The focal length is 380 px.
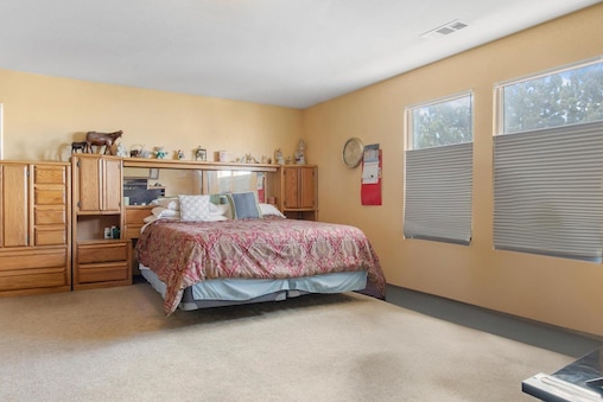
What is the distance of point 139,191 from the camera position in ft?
16.7

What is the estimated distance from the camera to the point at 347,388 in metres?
2.20

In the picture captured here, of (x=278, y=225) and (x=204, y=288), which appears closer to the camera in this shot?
(x=204, y=288)

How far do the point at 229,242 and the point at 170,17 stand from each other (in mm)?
1959

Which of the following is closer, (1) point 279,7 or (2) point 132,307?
(1) point 279,7

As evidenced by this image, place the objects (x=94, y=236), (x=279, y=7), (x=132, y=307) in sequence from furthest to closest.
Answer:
(x=94, y=236) > (x=132, y=307) > (x=279, y=7)

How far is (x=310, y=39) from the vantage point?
11.8 feet

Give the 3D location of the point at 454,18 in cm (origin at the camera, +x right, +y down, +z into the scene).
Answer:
(128, -154, 322)

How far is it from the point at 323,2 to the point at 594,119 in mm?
2328

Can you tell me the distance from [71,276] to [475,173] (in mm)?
4649

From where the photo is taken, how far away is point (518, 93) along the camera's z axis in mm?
3607

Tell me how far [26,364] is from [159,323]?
40.4 inches

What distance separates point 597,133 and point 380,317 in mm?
2296

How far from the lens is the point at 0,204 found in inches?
158

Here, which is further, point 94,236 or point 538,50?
point 94,236

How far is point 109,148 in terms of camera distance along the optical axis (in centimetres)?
483

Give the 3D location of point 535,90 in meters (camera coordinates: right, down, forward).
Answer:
(2.10, -0.99, 3.46)

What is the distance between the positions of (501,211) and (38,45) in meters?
4.77

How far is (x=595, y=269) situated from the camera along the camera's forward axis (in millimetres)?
3028

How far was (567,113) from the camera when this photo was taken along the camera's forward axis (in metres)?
3.24

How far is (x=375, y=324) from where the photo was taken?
10.9 ft

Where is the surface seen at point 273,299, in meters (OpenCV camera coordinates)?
(-0.26, 0.91, 3.52)

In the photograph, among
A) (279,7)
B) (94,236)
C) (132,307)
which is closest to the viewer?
(279,7)
